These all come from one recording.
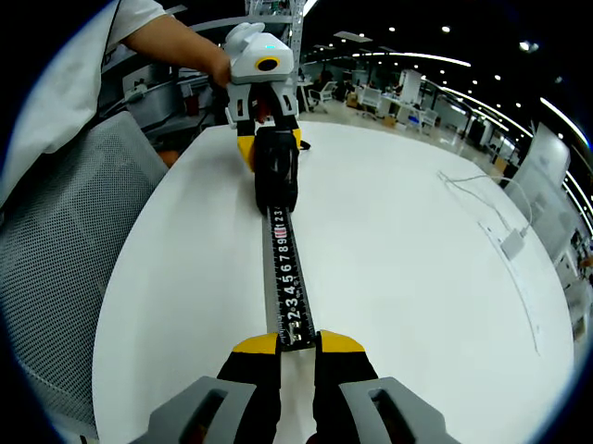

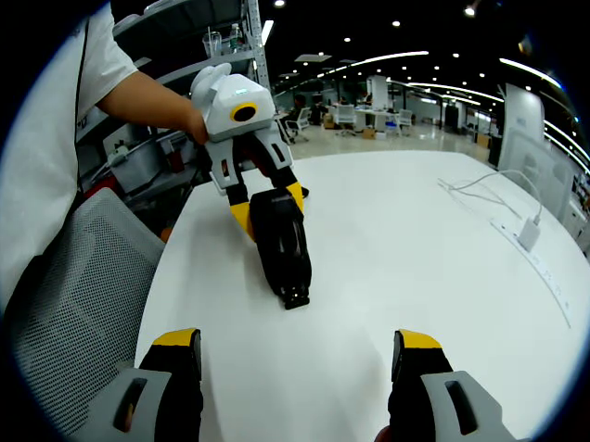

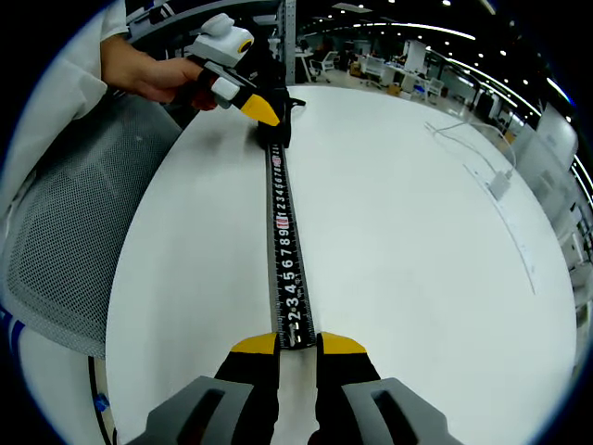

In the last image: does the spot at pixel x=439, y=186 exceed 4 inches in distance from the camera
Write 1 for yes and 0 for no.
1
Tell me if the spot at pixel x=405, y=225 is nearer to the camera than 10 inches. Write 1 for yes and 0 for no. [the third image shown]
1
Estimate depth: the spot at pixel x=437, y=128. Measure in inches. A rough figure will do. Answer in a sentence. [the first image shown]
The distance between the lens and the spot at pixel x=437, y=128 is 142 inches.
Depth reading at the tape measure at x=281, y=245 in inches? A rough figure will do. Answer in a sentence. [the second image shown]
Looking through the camera, the tape measure at x=281, y=245 is about 7 inches away.
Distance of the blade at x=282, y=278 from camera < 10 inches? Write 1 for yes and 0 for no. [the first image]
1
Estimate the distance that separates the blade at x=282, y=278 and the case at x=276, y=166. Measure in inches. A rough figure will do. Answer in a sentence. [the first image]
Between the blade at x=282, y=278 and the case at x=276, y=166, the distance is 5 inches.
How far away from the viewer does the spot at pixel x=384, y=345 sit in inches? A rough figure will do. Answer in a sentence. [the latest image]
Measured from the camera, the spot at pixel x=384, y=345 is 5 inches away.
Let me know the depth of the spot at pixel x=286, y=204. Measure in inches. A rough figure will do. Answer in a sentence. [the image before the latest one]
The distance between the lens and the spot at pixel x=286, y=204 is 7 inches.
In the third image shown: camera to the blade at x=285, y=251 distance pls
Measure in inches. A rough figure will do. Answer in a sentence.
The range from the camera to the blade at x=285, y=251 is 6 inches.
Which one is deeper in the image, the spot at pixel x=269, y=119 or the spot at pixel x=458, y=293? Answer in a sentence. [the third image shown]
Comparing the spot at pixel x=458, y=293 with the spot at pixel x=269, y=119, the object at greater depth is the spot at pixel x=269, y=119.
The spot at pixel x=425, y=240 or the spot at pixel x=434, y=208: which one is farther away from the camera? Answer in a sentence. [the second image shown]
Comparing the spot at pixel x=434, y=208 and the spot at pixel x=425, y=240, the more distant object is the spot at pixel x=434, y=208.
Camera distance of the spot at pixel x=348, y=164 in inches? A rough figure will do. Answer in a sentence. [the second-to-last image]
From where the picture was taken, the spot at pixel x=348, y=164 is about 19 inches away.
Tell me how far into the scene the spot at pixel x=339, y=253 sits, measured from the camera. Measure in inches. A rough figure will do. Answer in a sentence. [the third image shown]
The distance between the lens and the spot at pixel x=339, y=253 is 6 inches.
